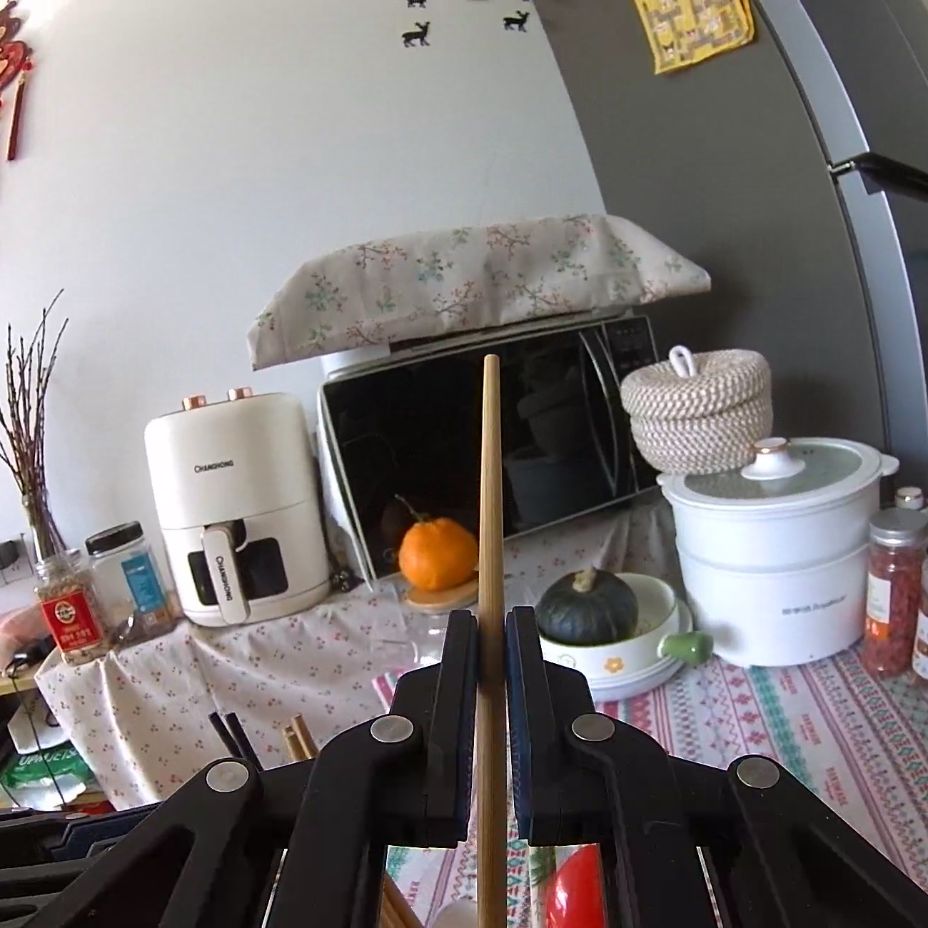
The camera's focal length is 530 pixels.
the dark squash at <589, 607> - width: 10.2 centimeters.
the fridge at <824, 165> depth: 49.9 centimeters.
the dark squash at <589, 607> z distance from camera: 49.1 centimeters.
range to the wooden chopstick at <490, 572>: 13.2 centimeters.
